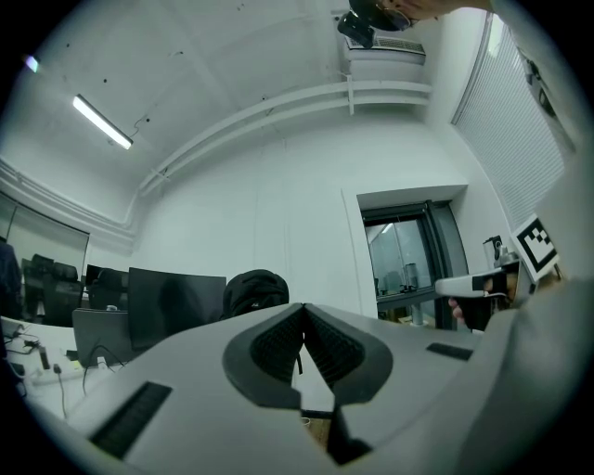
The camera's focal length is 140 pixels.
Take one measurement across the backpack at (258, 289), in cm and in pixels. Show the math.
True size ≈ 28.4 cm
Opposite edges: (222, 298), (285, 283)
Size in pixels = sqrt((285 - 222)^2 + (298 - 283)^2) = 65 px
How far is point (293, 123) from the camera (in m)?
1.530
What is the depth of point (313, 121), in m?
1.450
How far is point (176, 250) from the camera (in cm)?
144.7
